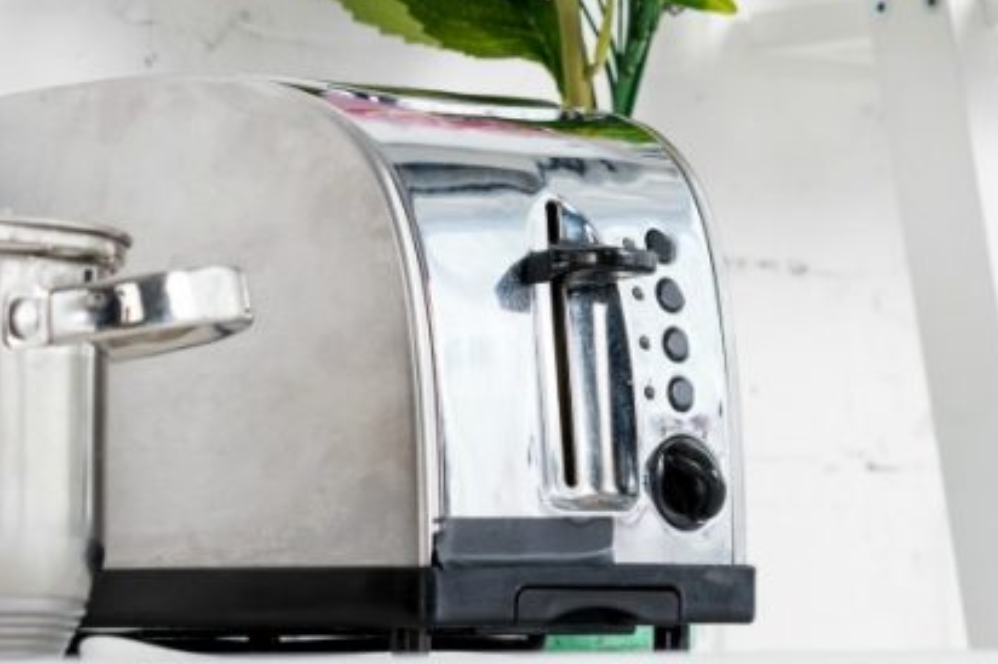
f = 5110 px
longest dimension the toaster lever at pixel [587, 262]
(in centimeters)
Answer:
Maybe 4.5 centimeters.
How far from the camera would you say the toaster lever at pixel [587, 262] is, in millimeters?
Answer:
Around 1676 millimeters.
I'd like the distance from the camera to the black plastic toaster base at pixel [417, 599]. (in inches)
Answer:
Approximately 63.6 inches.
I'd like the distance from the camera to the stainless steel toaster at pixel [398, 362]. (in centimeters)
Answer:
I'd estimate 163.5 centimeters.
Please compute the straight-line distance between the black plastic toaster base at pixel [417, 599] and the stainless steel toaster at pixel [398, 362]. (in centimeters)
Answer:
Around 7.7 centimeters.
